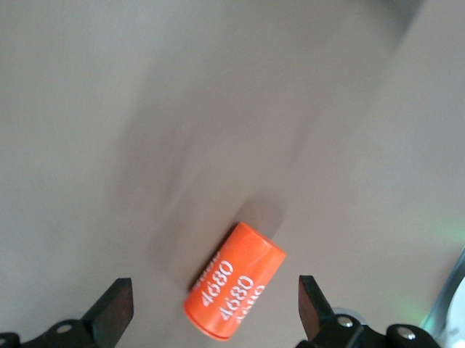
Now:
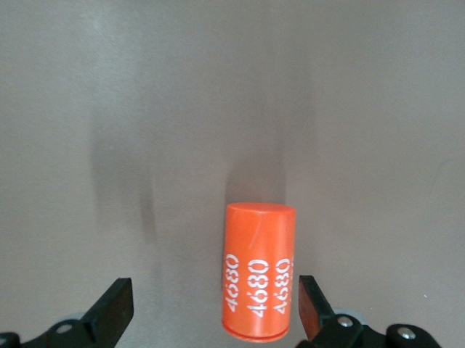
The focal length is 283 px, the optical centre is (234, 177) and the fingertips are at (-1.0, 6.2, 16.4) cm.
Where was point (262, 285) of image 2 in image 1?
[239, 297]
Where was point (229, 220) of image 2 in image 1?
[240, 237]
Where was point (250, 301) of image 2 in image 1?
[223, 305]
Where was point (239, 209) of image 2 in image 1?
[254, 233]
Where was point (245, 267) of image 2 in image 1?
[235, 278]
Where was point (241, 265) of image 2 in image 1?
[233, 275]
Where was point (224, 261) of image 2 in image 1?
[216, 264]
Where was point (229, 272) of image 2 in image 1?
[219, 275]
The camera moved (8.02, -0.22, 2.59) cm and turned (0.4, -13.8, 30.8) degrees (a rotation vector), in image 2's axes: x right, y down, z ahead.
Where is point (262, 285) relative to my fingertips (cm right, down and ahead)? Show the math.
Match in image 1: (239, 297)
Lens distortion: small
With the camera's turn undone = (239, 297) rotated by (-0.4, 13.8, -30.8) degrees = (372, 267)
Disparity in x = 372 - 262 = 110 px
Pixels from centre = 372 - 234 = 138 px
Depth = (focal length × move right - pixels from centre × move ahead) / disparity = (283 × 8.02 - 138 × 2.59) / 110 = (2269.66 - 357.42) / 110 = 1912.24 / 110 = 17.4 cm
Right of the camera = (x - centre x) × depth / focal length = (262 - 234) × 17.4 / 283 = 1.7 cm
Down from the camera = (y - centre y) × depth / focal length = (285 - 177) × 17.4 / 283 = 6.6 cm
Offset = (right, down, depth) - fingertips = (1.7, 6.6, 17.4) - (-1.0, 6.2, 16.4) = (2.7, 0.4, 1.0) cm
Between the fingers? maybe
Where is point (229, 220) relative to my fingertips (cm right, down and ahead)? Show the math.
Match in image 1: (240, 237)
Lens distortion: small
With the camera's turn undone = (240, 237) rotated by (-0.4, 13.8, -30.8) degrees = (339, 211)
Disparity in x = 339 - 229 = 110 px
Pixels from centre = 339 - 234 = 105 px
Depth = (focal length × move right - pixels from centre × move ahead) / disparity = (283 × 8.02 - 105 × 2.59) / 110 = (2269.66 - 271.95) / 110 = 1997.71 / 110 = 18.2 cm
Right of the camera = (x - centre x) × depth / focal length = (229 - 234) × 18.2 / 283 = -0.3 cm
Down from the camera = (y - centre y) × depth / focal length = (220 - 177) × 18.2 / 283 = 2.8 cm
Offset = (right, down, depth) - fingertips = (-0.3, 2.8, 18.2) - (-1.0, 6.2, 16.4) = (0.7, -3.4, 1.8) cm
Between the fingers? no
